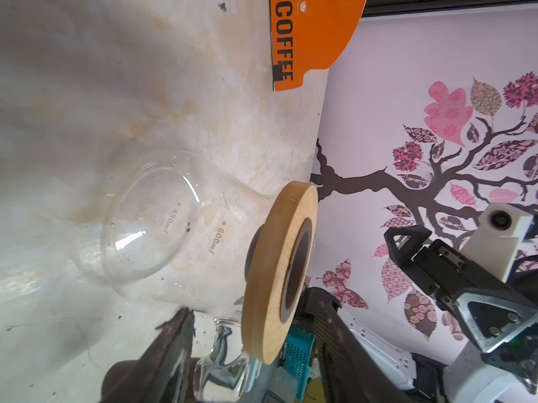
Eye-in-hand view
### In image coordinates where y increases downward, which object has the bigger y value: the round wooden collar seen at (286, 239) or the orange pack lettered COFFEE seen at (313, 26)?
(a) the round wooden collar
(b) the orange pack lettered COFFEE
a

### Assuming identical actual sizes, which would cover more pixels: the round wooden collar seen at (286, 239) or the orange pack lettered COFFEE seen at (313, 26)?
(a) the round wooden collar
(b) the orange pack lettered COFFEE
a

